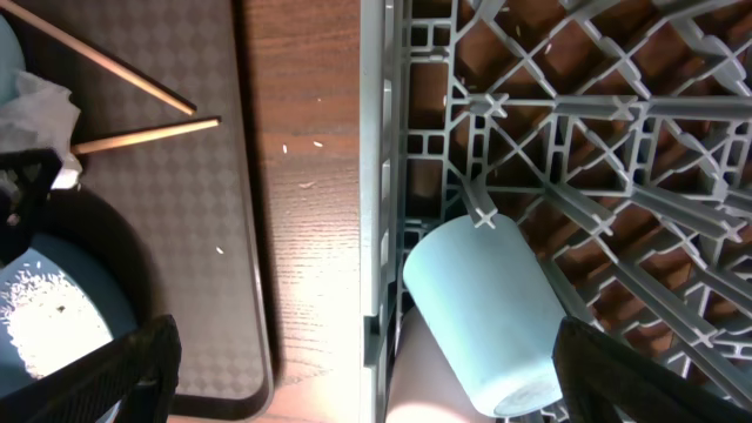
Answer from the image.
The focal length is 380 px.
To be aimed dead at the tissue located at 40,115, I should move in my camera view up.
Measured along the approach axis, the fingertips are short of the tissue located at 40,115 by 0.210 m.
To bring the tool in line with the tissue located at 40,115, nudge it left.
